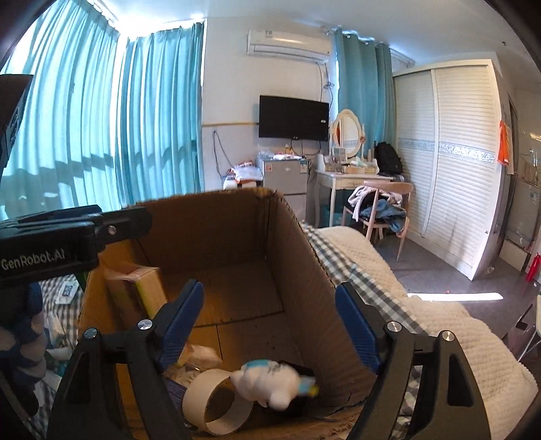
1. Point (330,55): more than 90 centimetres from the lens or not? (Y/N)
Y
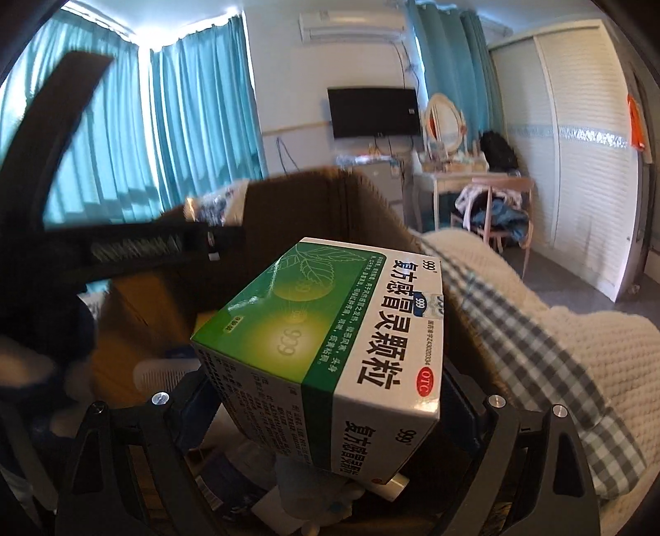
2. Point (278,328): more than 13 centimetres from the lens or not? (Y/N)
N
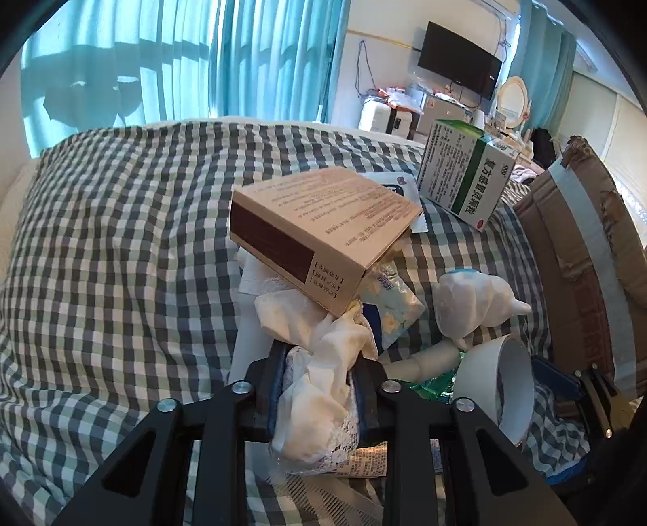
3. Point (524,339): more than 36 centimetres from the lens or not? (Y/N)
N
